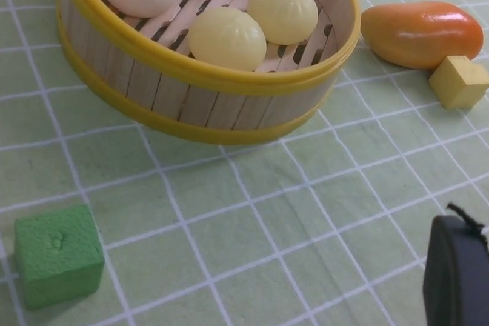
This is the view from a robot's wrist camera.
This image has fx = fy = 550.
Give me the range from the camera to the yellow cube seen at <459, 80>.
approx. 48.5 cm
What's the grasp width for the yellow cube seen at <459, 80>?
approx. 5.0 cm
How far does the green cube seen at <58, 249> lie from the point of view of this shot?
approx. 26.1 cm
